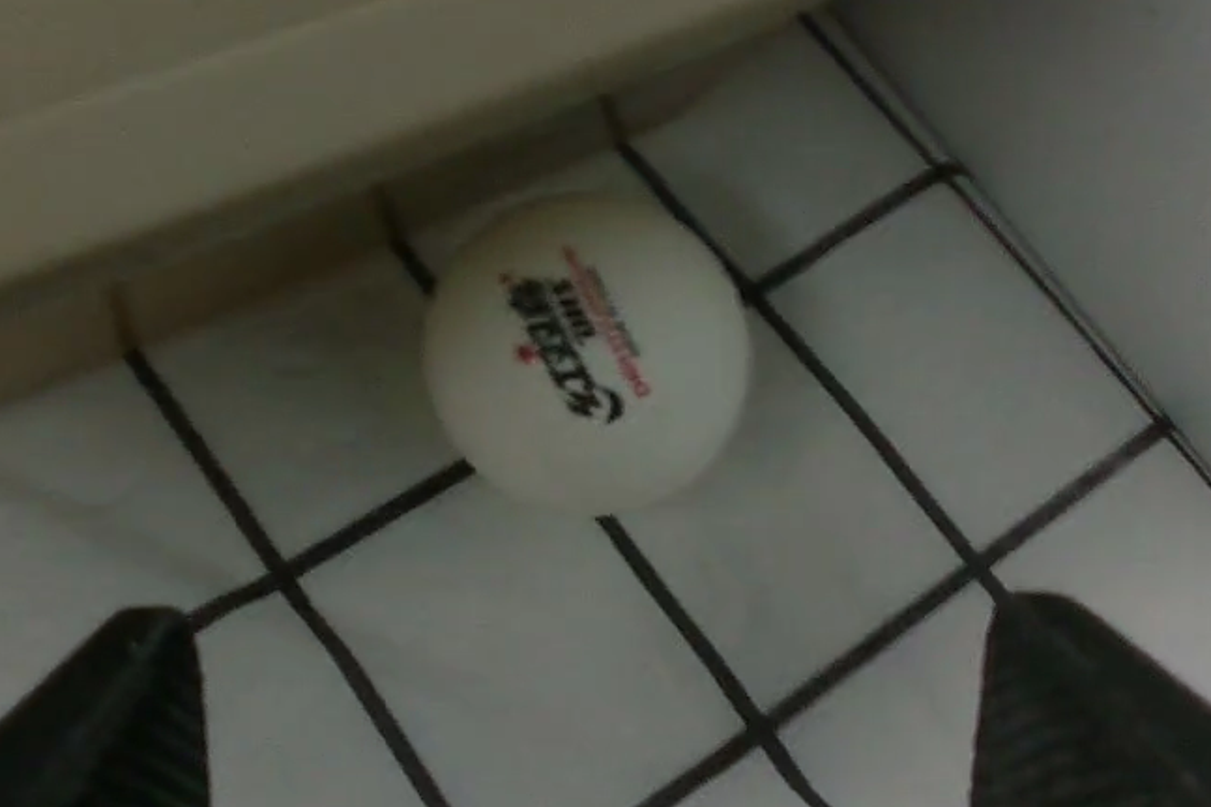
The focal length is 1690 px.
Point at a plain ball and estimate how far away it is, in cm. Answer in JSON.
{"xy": [584, 336], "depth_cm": 19.3}
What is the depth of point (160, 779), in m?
0.103
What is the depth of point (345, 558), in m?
0.213
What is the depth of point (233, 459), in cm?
21.6
